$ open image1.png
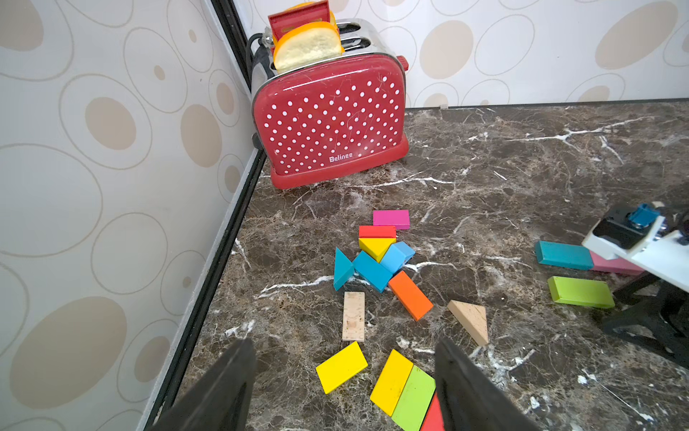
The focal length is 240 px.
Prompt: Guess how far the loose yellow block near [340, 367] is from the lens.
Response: 11.8 inches from the camera.

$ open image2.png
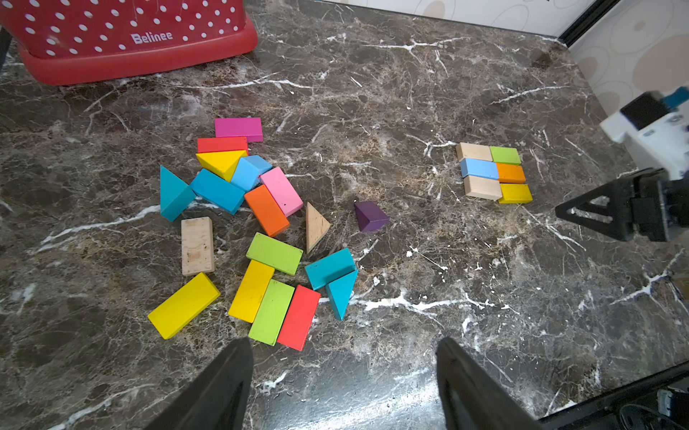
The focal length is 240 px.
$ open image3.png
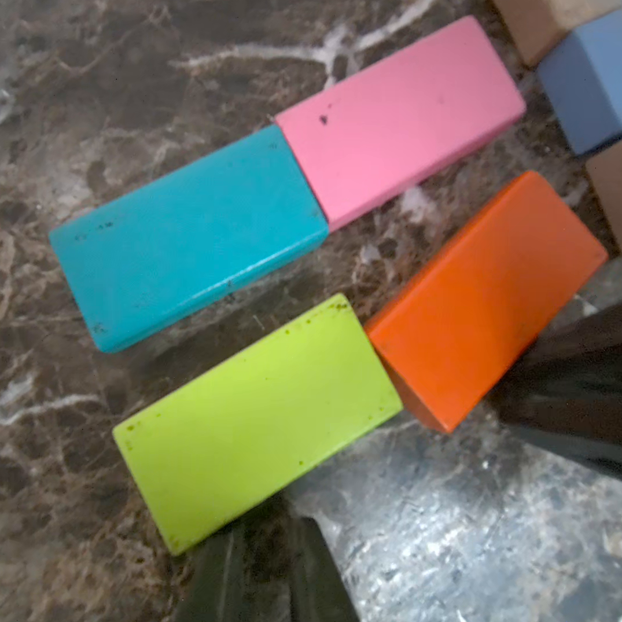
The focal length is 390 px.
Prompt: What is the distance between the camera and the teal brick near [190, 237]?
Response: 3.6 inches or so.

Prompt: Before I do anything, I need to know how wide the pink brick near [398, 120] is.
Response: 1.2 inches, roughly.

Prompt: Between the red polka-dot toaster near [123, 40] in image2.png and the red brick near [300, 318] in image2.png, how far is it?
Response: Around 14.9 inches, point to point.

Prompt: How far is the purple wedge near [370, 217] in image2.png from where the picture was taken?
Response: Estimated at 12.4 inches.

